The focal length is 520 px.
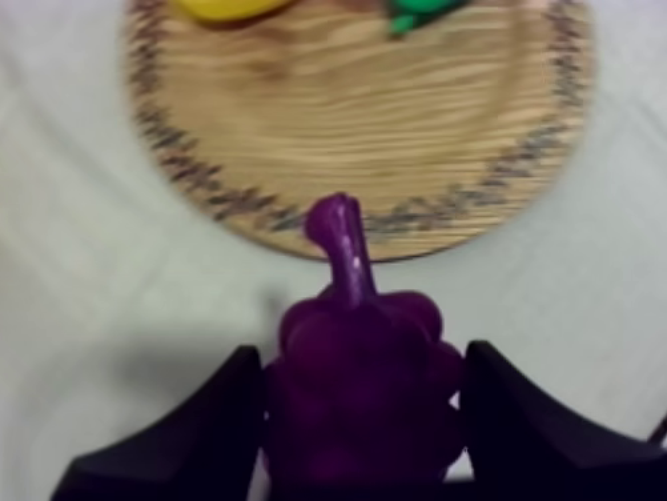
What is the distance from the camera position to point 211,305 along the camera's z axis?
320 millimetres

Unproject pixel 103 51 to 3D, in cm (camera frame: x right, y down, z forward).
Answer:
(-17.0, -14.6, 33.1)

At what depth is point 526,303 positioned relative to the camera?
31.0 cm

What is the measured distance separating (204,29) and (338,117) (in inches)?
4.52

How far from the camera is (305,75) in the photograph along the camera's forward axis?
321mm

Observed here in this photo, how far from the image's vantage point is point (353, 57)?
32.0cm

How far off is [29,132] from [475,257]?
0.331m

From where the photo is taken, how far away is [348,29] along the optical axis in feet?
1.054

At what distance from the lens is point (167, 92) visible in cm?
31.8

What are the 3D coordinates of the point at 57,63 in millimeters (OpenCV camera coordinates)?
(-211, -142, 333)

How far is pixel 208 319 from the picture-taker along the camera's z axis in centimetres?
31.9

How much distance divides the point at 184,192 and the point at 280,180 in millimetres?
61

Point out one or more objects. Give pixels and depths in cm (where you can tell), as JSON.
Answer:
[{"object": "grapes", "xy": [361, 388]}, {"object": "board", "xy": [354, 119], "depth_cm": 31.8}]

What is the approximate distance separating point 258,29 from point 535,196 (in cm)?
21.4

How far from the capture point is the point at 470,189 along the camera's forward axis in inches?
11.98
